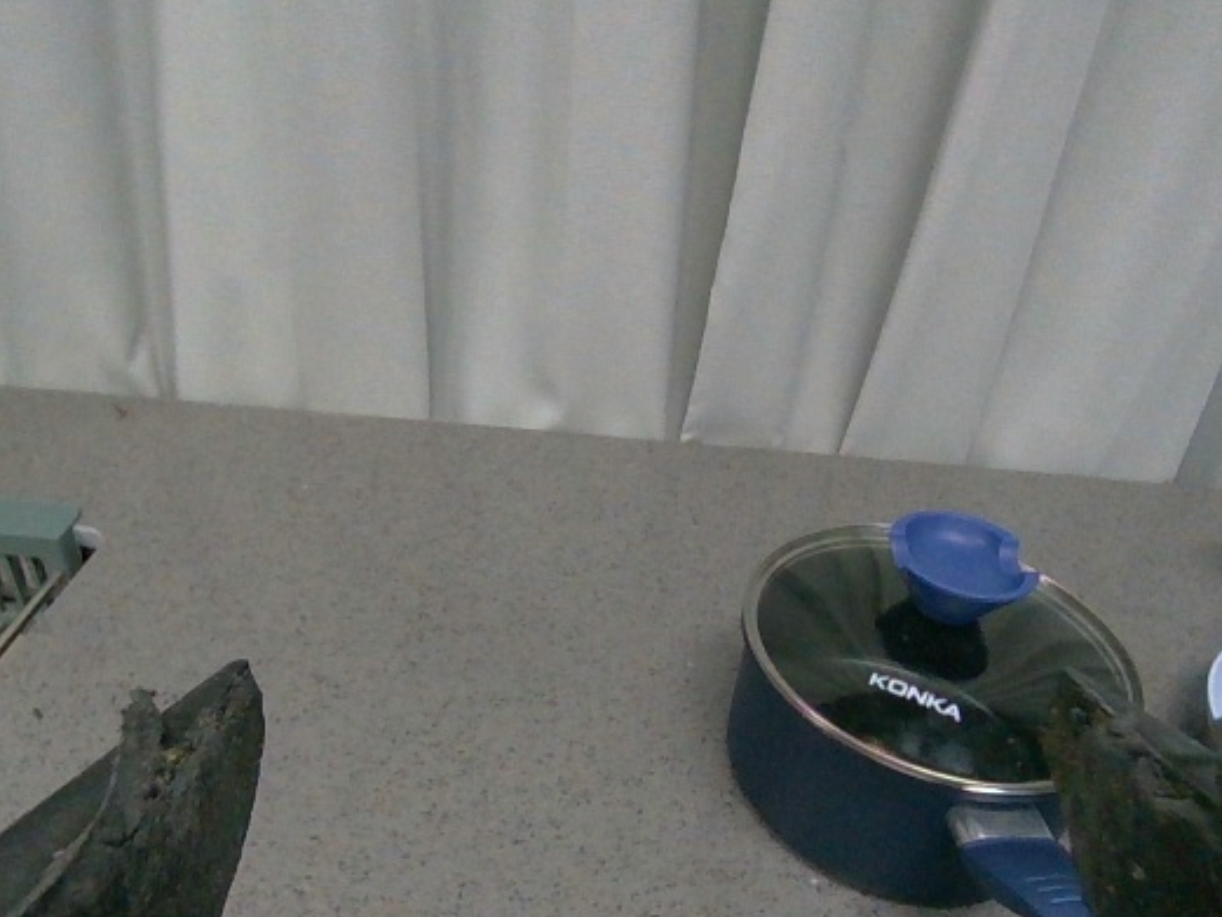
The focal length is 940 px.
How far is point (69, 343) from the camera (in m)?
0.72
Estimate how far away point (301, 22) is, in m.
0.58
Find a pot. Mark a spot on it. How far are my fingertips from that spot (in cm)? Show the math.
Where the fingertips would meet: pixel (654, 696), depth ≈ 10.2 cm
Pot: pixel (906, 653), depth ≈ 38.8 cm
Forward = object depth - fingertip depth = 38.8 - 10.2 = 28.6 cm
Right of the fingertips ≈ 13.4 cm
Down from the fingertips ≈ 3.4 cm
Straight-line distance = √(forward² + right² + down²) = √(28.6² + 13.4² + 3.4²) = 31.8 cm
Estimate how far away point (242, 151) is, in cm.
62.8
